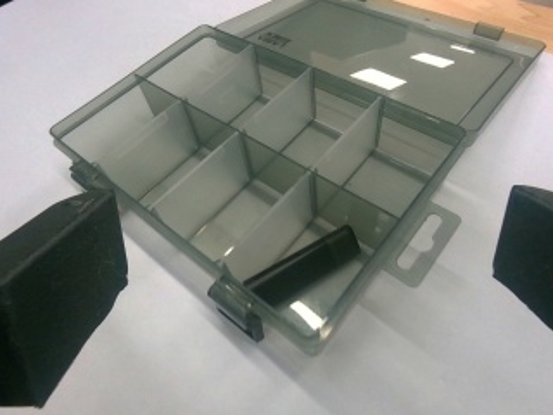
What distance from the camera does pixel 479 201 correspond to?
207 millimetres

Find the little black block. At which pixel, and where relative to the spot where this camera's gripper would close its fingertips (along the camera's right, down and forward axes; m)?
(303, 263), offset (0.002, 0.021, 0.070)

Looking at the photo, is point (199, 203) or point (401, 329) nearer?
point (401, 329)

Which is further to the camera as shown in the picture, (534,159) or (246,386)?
(534,159)

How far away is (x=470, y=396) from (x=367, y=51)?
243 millimetres

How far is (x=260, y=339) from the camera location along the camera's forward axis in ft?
0.57

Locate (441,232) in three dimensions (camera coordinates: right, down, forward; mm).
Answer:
(72, 11, 162)

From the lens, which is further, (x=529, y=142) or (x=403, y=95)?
(x=403, y=95)

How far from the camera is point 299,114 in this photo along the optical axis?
0.24m

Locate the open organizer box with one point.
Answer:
(203, 82)

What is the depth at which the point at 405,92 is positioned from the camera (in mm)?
259

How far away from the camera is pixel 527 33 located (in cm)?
31.0

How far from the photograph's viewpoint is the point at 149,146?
221 mm

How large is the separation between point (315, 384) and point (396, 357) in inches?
1.52

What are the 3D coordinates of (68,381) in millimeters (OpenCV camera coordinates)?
(-99, 83, 179)

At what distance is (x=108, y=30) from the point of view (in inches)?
14.18

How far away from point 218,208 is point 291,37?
175mm

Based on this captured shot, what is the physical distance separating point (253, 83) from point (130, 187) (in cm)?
10.9

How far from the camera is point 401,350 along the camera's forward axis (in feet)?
0.55
